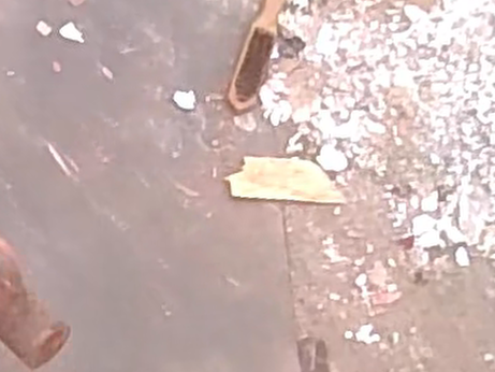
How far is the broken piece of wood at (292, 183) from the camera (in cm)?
116.2
